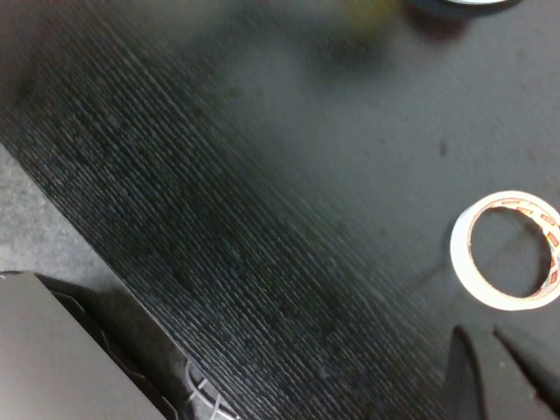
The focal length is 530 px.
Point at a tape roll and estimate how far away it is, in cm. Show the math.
Pixel: (534, 207)
Endpoints: (504, 192), (504, 310)
Size in pixels = 310 - 192 = 118 px
Real size ≈ 9.1 cm
Depth = focal length · real size / size in pixels = 530 · 9.1 / 118 = 40.9 cm
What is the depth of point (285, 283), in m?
0.394
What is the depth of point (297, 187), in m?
0.410
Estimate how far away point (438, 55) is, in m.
0.451
